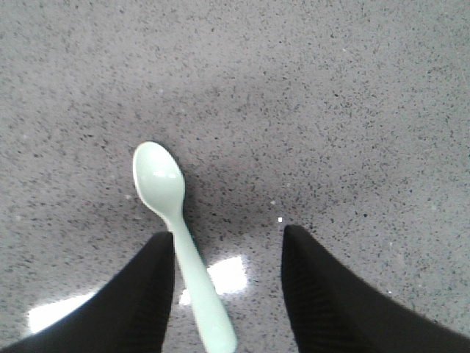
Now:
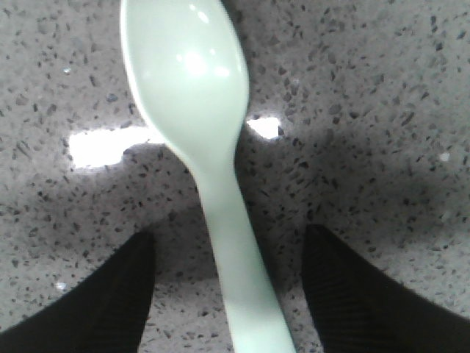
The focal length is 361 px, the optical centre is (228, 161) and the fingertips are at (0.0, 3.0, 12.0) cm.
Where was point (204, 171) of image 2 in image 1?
[168, 218]
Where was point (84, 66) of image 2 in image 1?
[115, 185]
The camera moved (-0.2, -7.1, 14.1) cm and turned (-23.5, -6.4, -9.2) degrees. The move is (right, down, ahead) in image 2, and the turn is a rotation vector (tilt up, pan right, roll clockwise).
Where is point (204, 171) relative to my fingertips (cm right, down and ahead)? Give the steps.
In image 1: (168, 218)
Lens distortion: small
Without the rotation = (168, 218) rotated by (23.5, 6.4, 9.2) degrees = (212, 61)
Shift in y = 61 - 171 = -110 px
Pixels from centre = 61 - 161 = -100 px
Depth = (focal length · move down - pixels from centre · move ahead) / shift = (361 · (-7.1) - (-100) · 14.1) / (-110) = (-2563.1 - (-1410)) / (-110) = -1153.1 / (-110) = 10.5 cm
Right of the camera = (x - centre x) · depth / focal length = (204 - 228) · 10.5 / 361 = -0.7 cm
Down from the camera = (y - centre y) · depth / focal length = (171 - 161) · 10.5 / 361 = 0.3 cm
From the fingertips = (right, down, depth) - fingertips = (-0.7, 0.3, 10.5) - (0.0, 3.0, 12.0) = (-0.7, -2.7, -1.5) cm
Between the fingers? no
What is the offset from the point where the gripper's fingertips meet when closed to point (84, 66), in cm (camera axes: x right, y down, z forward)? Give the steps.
In image 1: (115, 185)
Lens distortion: small
Without the rotation = (115, 185) rotated by (23.5, 6.4, 9.2) degrees = (162, 17)
Shift in x = 162 - 84 = 78 px
Pixels from centre = 162 - 228 = -66 px
Depth = (focal length · move right - pixels from centre · move ahead) / shift = (361 · (-0.2) - (-66) · 14.1) / 78 = (-72.2 - (-930.6)) / 78 = 858.4 / 78 = 11.0 cm
Right of the camera = (x - centre x) · depth / focal length = (84 - 228) · 11.0 / 361 = -4.4 cm
Down from the camera = (y - centre y) · depth / focal length = (66 - 161) · 11.0 / 361 = -2.9 cm
From the fingertips = (right, down, depth) - fingertips = (-4.4, -2.9, 11.0) - (0.0, 3.0, 12.0) = (-4.4, -5.9, -1.0) cm
Between the fingers? no
